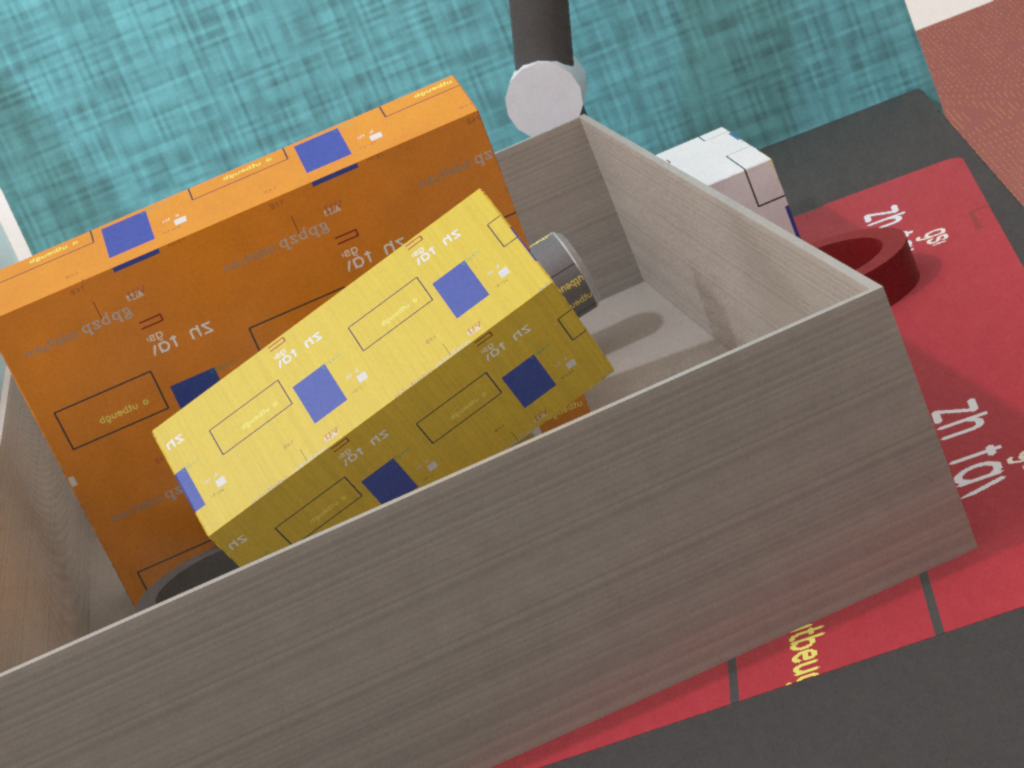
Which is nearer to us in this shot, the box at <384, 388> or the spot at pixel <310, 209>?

The box at <384, 388>

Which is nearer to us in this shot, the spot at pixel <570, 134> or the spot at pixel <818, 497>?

The spot at pixel <818, 497>

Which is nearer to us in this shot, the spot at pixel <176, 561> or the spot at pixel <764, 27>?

The spot at pixel <176, 561>

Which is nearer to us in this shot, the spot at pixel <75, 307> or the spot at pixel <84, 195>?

The spot at pixel <75, 307>

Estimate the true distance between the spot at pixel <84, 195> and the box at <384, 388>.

0.83 m

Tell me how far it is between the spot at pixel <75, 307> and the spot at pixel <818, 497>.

0.45 m

